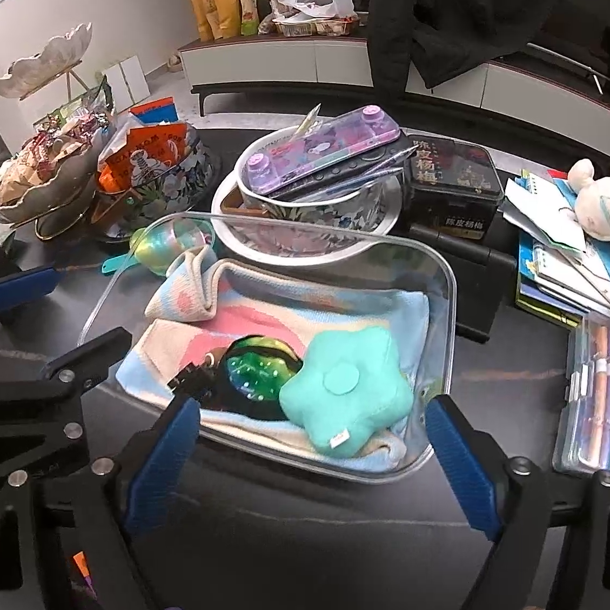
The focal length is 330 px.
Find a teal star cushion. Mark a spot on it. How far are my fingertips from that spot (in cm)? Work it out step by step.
Where the fingertips would meet: pixel (316, 397), depth ≈ 12.9 cm
Teal star cushion: pixel (347, 388), depth ≈ 17.6 cm
Ahead = object depth − fingertip depth = 17.6 − 12.9 = 4.7 cm
Right of the fingertips ≈ 1.7 cm
Down from the fingertips ≈ 0.9 cm
Total distance = √(ahead² + right² + down²) = √(4.7² + 1.7² + 0.9²) = 5.1 cm
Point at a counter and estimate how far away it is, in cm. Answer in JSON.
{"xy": [322, 558], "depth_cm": 19.0}
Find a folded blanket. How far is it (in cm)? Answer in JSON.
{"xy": [268, 305], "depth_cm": 29.1}
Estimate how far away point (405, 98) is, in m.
1.08
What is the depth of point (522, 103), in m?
0.88
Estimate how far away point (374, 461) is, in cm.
16.7
